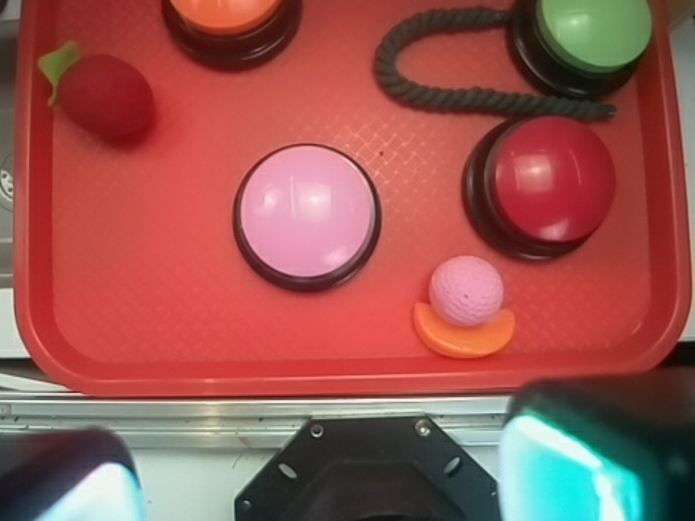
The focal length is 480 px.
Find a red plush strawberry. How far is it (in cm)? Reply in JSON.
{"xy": [106, 95], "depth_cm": 26.0}
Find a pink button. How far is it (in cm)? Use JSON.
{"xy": [306, 216], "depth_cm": 25.4}
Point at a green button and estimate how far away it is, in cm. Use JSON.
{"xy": [591, 19], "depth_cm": 26.3}
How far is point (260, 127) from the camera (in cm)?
29.0
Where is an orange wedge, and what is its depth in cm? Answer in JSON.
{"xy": [463, 333], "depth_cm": 27.2}
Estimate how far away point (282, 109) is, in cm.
29.1
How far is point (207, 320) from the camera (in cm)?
28.5
